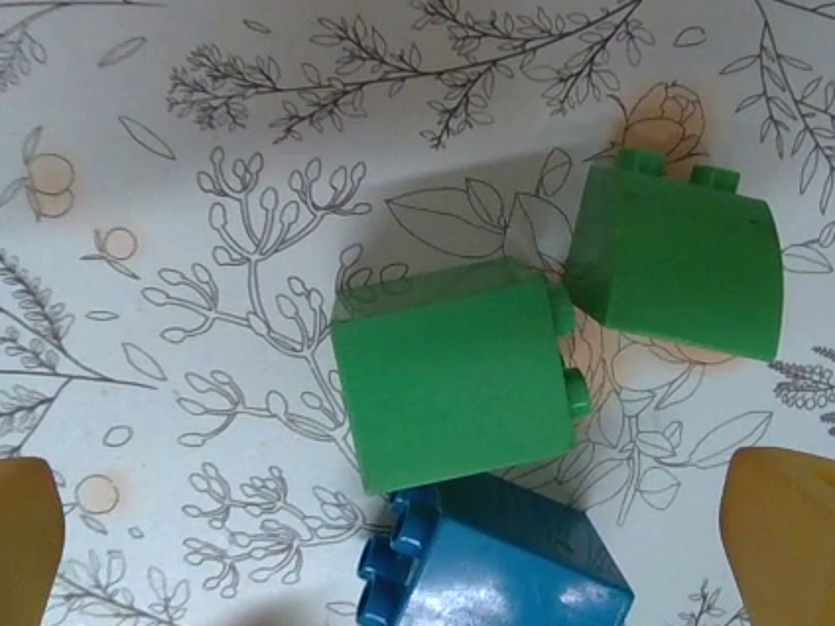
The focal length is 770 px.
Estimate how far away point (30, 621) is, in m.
0.09
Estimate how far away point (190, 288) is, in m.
0.16
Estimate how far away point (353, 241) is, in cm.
16.3
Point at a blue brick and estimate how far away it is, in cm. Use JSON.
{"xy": [497, 595], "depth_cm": 13.6}
